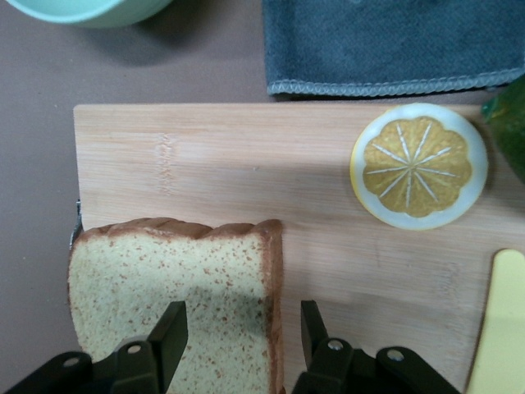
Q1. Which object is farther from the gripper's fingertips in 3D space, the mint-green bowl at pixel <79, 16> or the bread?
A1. mint-green bowl

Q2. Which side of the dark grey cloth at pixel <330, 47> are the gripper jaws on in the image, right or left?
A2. left

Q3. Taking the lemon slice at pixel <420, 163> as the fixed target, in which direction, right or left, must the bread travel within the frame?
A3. right

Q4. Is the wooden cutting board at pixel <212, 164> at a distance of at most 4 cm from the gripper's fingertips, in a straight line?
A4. no

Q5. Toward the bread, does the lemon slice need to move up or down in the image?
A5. down

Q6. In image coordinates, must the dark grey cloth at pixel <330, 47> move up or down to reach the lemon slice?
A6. down

